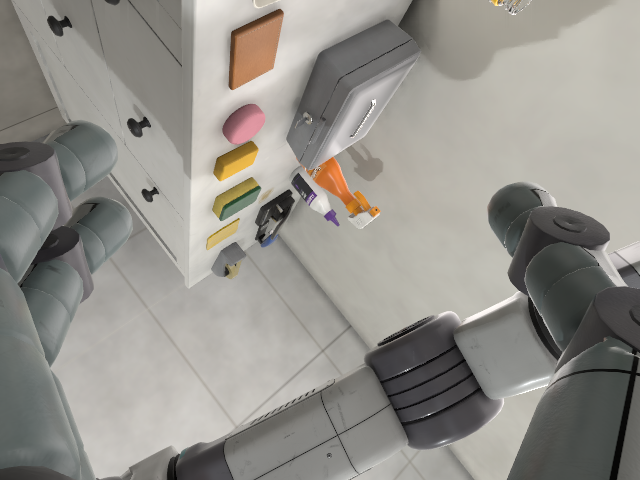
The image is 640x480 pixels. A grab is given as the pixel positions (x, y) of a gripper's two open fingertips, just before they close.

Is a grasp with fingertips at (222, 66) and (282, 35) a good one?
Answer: Yes

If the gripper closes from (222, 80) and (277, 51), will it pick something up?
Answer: Yes

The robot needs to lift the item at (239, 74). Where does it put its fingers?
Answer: [[221, 66], [282, 35]]

